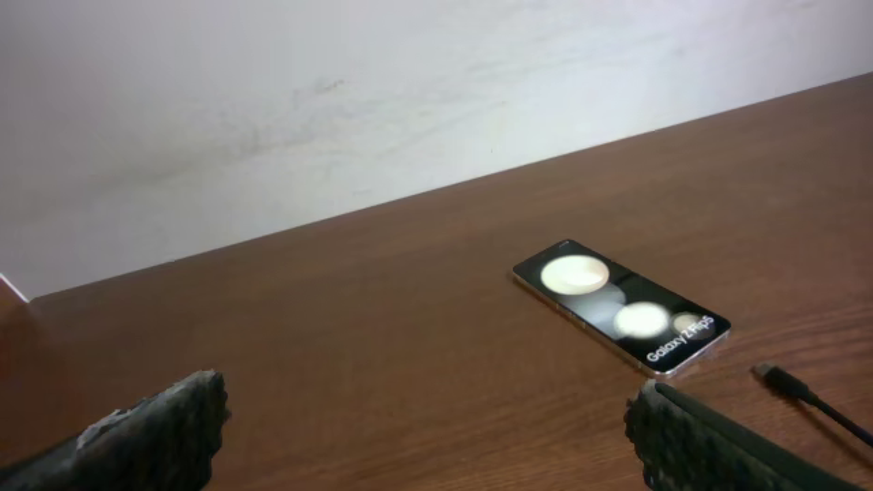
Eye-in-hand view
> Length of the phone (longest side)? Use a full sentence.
Lengthwise, the phone comes in at around 16.5 cm.
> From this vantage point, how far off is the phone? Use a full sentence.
The camera sees the phone at a depth of 31.1 cm.
